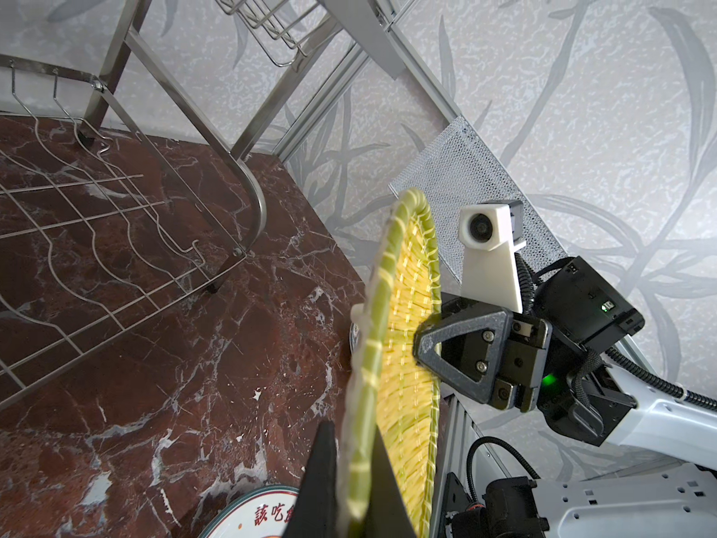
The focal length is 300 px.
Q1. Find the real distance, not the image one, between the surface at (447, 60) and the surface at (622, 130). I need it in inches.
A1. 13.7 inches

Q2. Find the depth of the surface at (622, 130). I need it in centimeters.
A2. 54.4 centimeters

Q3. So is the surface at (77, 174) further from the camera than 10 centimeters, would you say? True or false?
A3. True

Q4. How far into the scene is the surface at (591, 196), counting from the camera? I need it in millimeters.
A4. 580 millimeters

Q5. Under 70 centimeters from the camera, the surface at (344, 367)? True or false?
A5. True

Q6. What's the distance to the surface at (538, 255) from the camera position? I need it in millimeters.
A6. 605 millimeters

